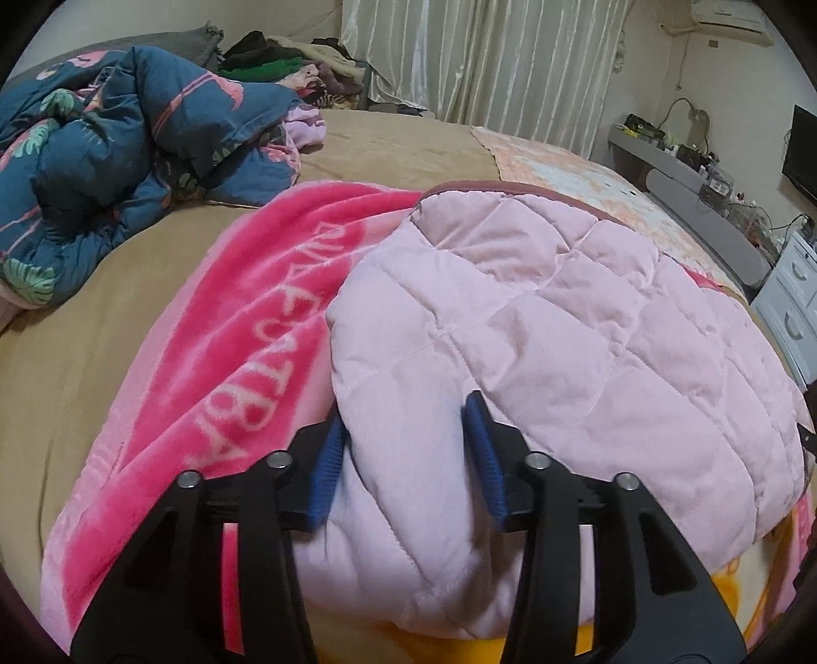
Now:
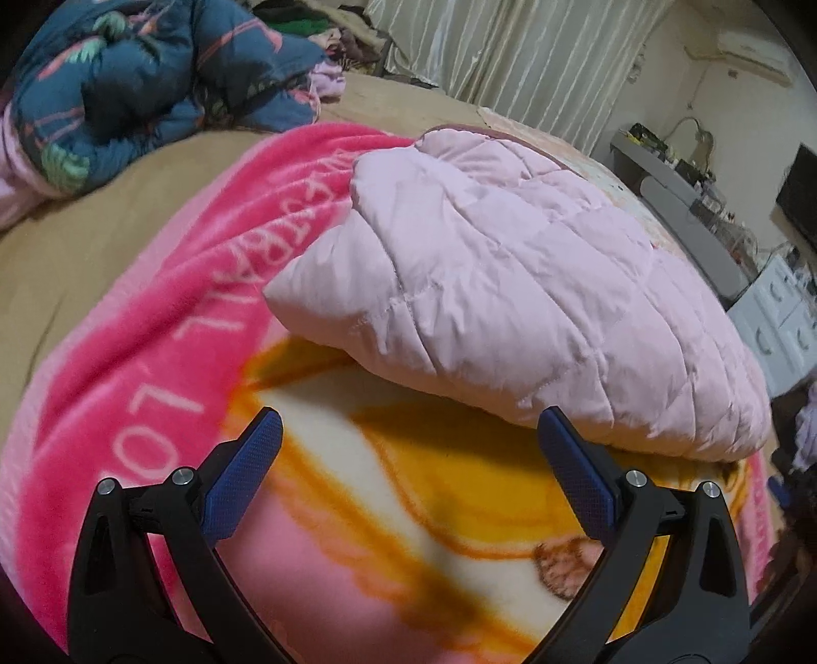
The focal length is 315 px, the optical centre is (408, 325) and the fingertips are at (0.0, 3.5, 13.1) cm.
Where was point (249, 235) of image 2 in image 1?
[217, 396]
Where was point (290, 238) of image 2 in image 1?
[271, 389]
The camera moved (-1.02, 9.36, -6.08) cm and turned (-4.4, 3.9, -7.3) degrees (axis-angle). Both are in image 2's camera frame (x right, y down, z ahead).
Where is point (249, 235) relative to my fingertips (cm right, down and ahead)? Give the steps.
Match in image 1: (217, 396)
Lens distortion: too large to triangulate
Estimated depth ≈ 23.5 cm
Right of the camera ≈ -13.5 cm
Down from the camera ≈ -7.7 cm
From the fingertips = (right, down, depth) - fingertips = (-13.5, -7.7, 23.5) - (0.0, 3.5, 13.1) = (-13.5, -11.2, 10.4) cm
Would closing now pinch that exact spot? no
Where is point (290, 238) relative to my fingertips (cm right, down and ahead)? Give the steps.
Match in image 1: (271, 389)
Lens distortion: too large to triangulate
Estimated depth ≈ 26.0 cm
Right of the camera ≈ -10.5 cm
Down from the camera ≈ -7.8 cm
From the fingertips = (right, down, depth) - fingertips = (-10.5, -7.8, 26.0) - (0.0, 3.5, 13.1) = (-10.5, -11.3, 12.9) cm
Would closing now pinch that exact spot? no
